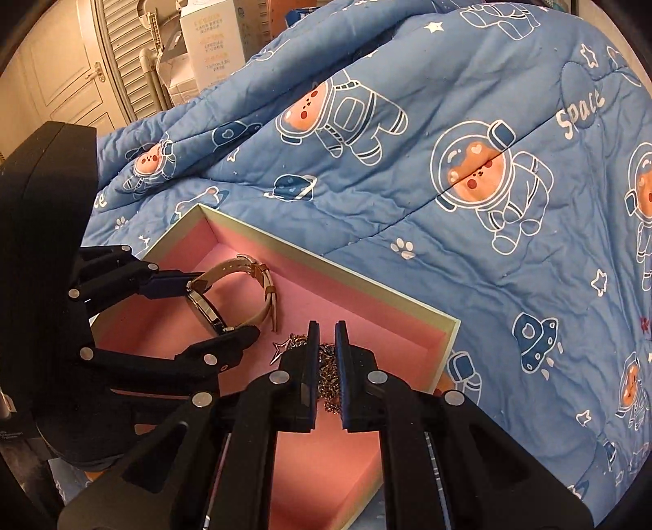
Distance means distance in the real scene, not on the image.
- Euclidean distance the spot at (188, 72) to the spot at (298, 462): 50.9in
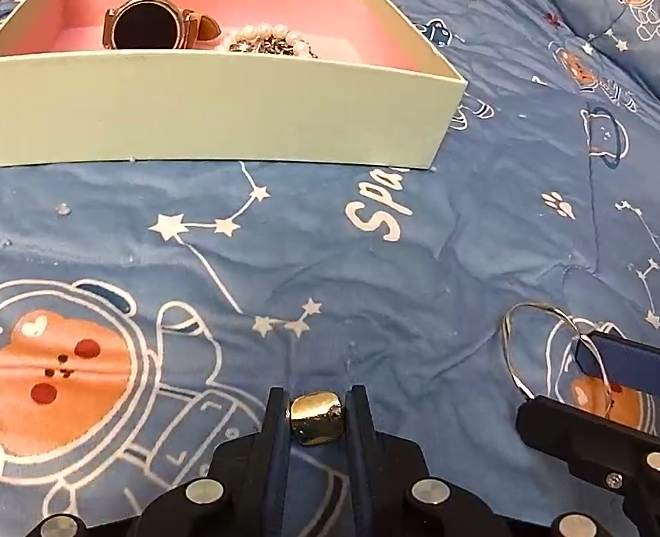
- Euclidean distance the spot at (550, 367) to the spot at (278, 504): 4.8in
